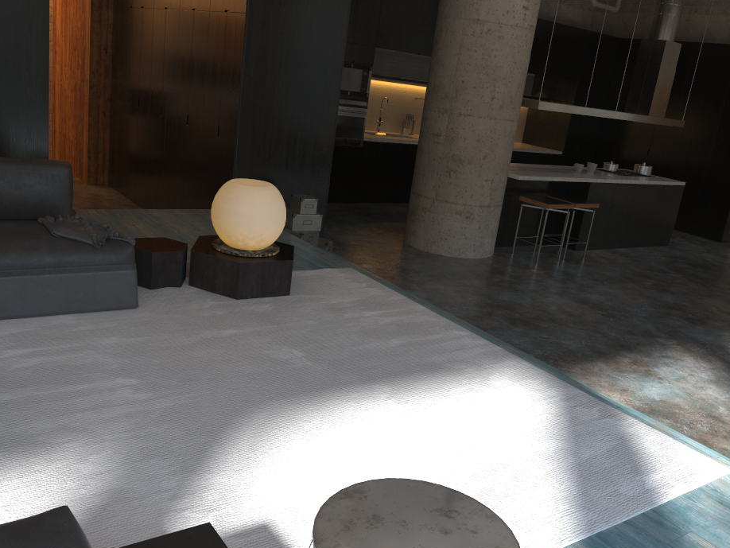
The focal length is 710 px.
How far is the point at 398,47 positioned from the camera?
987 cm

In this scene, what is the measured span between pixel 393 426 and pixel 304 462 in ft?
1.60

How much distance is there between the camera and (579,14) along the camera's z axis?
13162 millimetres

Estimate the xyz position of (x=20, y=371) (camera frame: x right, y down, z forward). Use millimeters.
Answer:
(-1450, 409, 2998)

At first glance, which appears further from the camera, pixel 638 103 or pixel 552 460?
pixel 638 103

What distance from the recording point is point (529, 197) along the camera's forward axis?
8238 millimetres

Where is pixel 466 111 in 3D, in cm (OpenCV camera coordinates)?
(108, -172, 747)

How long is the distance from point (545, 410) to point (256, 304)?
179 centimetres

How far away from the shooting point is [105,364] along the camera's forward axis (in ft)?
10.4

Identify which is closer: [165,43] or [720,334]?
[720,334]

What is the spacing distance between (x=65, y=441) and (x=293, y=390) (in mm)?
974

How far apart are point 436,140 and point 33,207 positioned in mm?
4716

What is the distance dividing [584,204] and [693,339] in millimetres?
2656

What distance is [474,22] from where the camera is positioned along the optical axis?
23.8 feet

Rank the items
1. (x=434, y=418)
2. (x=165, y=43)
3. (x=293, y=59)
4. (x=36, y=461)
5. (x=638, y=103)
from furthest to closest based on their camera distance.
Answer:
(x=638, y=103) > (x=165, y=43) > (x=293, y=59) > (x=434, y=418) > (x=36, y=461)

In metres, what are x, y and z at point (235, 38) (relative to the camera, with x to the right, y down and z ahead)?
(-1.09, -1.98, 5.97)

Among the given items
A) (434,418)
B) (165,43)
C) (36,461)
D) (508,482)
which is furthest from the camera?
(165,43)

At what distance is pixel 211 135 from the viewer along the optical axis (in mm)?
6484

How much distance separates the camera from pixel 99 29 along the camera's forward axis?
28.2 feet

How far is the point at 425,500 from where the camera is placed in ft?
5.36

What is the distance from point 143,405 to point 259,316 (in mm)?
1188

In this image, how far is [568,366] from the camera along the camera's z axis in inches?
202

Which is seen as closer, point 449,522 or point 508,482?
point 449,522
